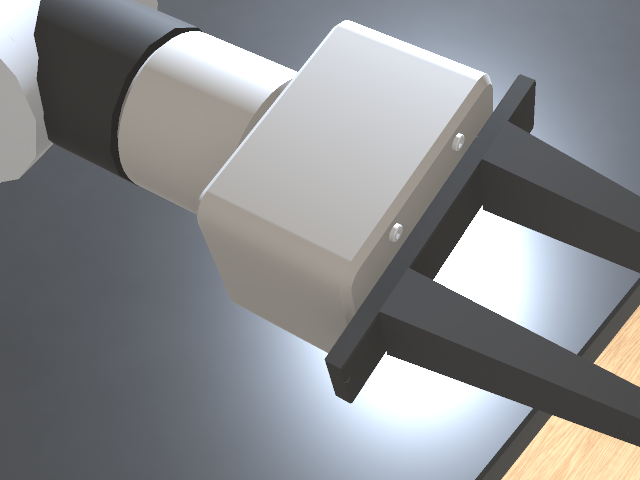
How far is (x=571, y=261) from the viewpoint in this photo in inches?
23.61

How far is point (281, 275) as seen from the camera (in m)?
0.296

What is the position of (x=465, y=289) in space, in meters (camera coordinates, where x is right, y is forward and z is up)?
(0.079, 0.584, -0.027)

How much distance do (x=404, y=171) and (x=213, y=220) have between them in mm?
54

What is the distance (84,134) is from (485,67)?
449mm

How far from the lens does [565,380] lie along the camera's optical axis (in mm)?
275

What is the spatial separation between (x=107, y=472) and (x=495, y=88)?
0.373 metres

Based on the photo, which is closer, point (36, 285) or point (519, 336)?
point (519, 336)

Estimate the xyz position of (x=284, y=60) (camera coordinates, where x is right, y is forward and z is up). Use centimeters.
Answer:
(-2.5, 74.8, 12.4)

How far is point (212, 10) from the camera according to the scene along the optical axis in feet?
2.613

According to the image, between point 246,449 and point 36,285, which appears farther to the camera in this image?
point 36,285

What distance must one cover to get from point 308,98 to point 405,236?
4.9cm

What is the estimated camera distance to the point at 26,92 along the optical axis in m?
0.339

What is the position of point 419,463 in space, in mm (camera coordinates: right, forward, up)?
(46, 502, -104)

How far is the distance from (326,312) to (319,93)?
6.3 centimetres

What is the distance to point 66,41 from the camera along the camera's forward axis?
1.115ft

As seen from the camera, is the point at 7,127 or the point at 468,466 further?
the point at 468,466

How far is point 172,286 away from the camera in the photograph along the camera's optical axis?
0.588 m

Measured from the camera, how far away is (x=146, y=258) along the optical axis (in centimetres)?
60.4

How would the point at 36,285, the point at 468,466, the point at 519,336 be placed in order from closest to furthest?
the point at 519,336
the point at 468,466
the point at 36,285

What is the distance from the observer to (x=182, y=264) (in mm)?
600

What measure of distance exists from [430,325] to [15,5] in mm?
168

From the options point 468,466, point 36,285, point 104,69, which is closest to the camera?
point 104,69
